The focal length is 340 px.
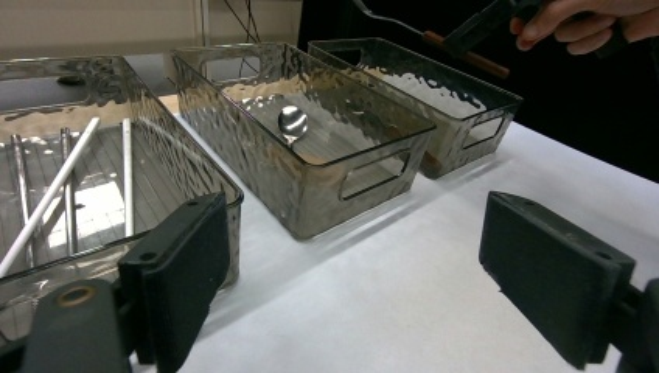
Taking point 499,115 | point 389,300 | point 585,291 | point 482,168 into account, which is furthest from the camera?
point 482,168

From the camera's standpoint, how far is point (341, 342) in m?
0.214

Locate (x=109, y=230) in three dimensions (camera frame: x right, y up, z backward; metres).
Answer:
(-0.166, -0.033, -0.253)

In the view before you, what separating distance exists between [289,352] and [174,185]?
0.183 meters

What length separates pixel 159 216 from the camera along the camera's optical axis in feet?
0.891

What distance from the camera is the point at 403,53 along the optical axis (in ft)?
1.763

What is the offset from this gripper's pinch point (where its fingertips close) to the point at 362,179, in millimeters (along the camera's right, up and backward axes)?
(26, 16, -244)

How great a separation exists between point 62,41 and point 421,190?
1564 millimetres

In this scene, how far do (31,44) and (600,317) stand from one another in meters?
1.743

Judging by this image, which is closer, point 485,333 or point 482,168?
point 485,333

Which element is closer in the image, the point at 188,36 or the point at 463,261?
the point at 463,261

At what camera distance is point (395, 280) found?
26.0 cm

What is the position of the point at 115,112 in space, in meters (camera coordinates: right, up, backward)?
(-0.231, 0.081, -0.362)

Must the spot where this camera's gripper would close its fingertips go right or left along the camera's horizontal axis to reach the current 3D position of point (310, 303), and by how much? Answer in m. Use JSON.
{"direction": "left", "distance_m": 0.023}

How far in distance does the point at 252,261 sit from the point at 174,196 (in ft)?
0.325

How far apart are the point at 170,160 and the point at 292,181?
124 millimetres

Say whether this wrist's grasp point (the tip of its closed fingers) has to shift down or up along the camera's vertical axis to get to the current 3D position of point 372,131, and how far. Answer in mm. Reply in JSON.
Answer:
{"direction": "up", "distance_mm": 70}

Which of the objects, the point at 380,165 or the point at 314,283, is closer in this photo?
the point at 314,283

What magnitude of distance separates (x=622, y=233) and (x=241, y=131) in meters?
0.405

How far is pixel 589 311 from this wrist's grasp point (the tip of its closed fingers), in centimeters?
6.6

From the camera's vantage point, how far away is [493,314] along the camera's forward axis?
24.9cm

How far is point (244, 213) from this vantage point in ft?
0.963

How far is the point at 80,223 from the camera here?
0.255m

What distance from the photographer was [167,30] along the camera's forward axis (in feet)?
4.825

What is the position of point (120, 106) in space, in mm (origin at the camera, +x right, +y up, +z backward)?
(-225, 87, -361)

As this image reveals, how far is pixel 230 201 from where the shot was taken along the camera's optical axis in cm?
21.0

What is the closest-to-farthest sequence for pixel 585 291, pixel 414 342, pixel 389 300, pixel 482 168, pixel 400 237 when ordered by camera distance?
pixel 585 291, pixel 414 342, pixel 389 300, pixel 400 237, pixel 482 168
